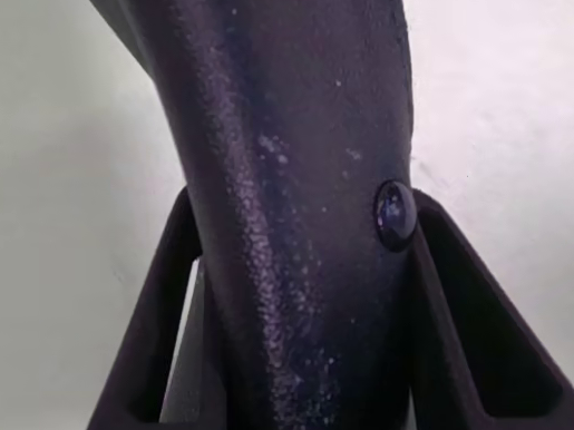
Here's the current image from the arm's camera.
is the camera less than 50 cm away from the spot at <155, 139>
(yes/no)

Yes.

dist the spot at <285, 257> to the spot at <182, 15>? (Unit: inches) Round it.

1

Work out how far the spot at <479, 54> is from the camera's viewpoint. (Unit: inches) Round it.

10

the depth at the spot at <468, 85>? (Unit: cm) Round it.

26

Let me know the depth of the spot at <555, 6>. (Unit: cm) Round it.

27

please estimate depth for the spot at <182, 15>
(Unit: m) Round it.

0.07

